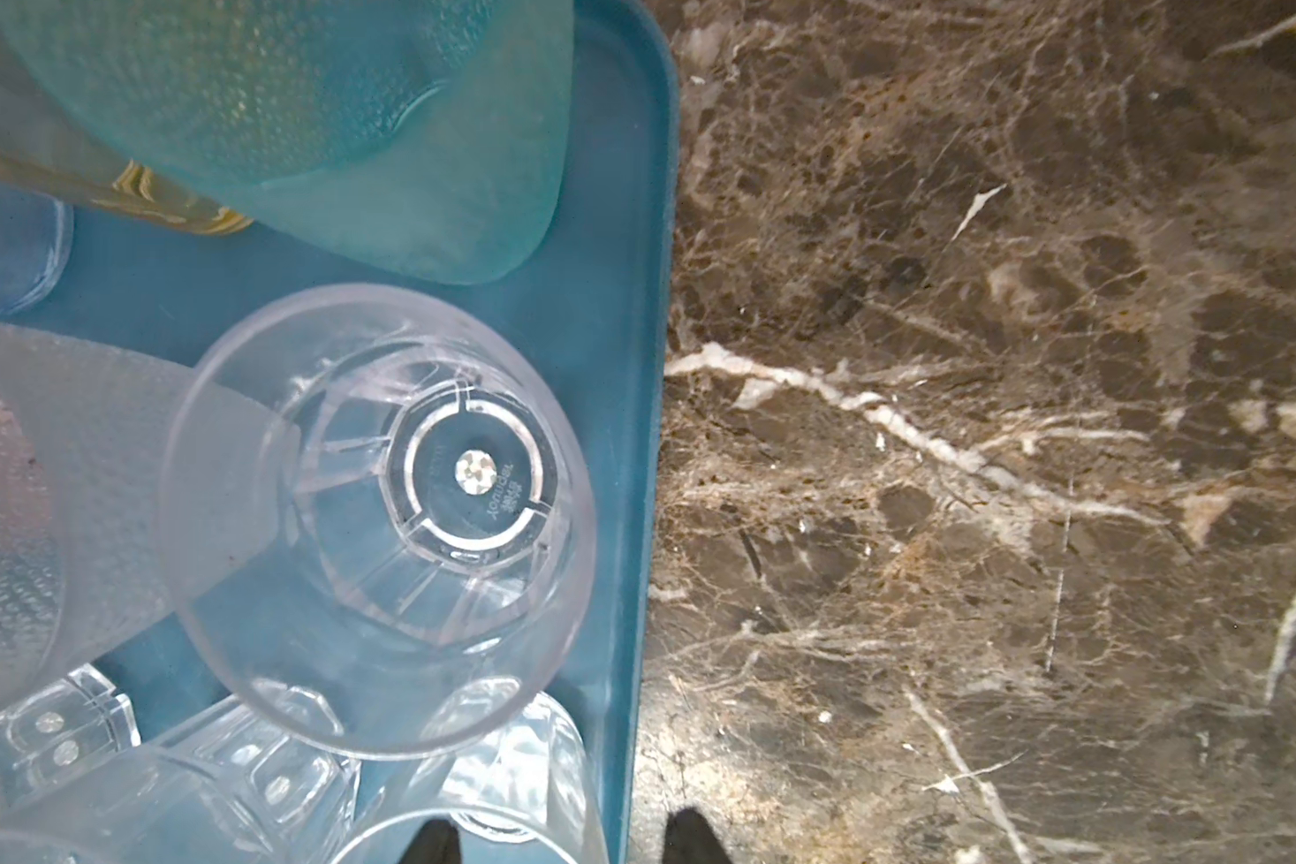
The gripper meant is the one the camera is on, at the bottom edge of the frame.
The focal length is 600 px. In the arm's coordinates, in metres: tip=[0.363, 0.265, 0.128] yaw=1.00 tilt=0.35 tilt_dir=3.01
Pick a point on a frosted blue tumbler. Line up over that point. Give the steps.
Frosted blue tumbler: at (437, 147)
Where the gripper would land: (606, 615)
Gap right in the picture ≈ -0.017 m
Gap up in the picture ≈ 0.098 m
Picture right, in the arm's axes = (cos(yaw), sin(yaw)) = (cos(1.00), sin(1.00)) = (0.540, 0.841)
Picture up, in the arm's axes = (-sin(yaw), cos(yaw)) = (-0.841, 0.540)
Move = gap right · picture right + gap up · picture up = -0.017 · (0.540, 0.841) + 0.098 · (-0.841, 0.540) = (-0.092, 0.039) m
Target = tip + move = (0.363, 0.265) + (-0.092, 0.039) = (0.271, 0.304) m
Length of the move = √((-0.092)² + 0.039²) = 0.100 m
Lined up before moving (within 0.02 m)? 0.100 ≥ 0.02, so no
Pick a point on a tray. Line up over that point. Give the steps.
Tray: at (155, 290)
Where the gripper would land: (606, 615)
Gap right in the picture ≈ -0.153 m
Gap up in the picture ≈ 0.103 m
Picture right, in the arm's axes = (cos(yaw), sin(yaw)) = (cos(1.00), sin(1.00)) = (0.540, 0.841)
Picture up, in the arm's axes = (-sin(yaw), cos(yaw)) = (-0.841, 0.540)
Move = gap right · picture right + gap up · picture up = -0.153 · (0.540, 0.841) + 0.103 · (-0.841, 0.540) = (-0.169, -0.073) m
Target = tip + move = (0.363, 0.265) + (-0.169, -0.073) = (0.194, 0.192) m
Length of the move = √((-0.169)² + (-0.073)²) = 0.184 m
Lined up before moving (within 0.02 m)? 0.184 ≥ 0.02, so no
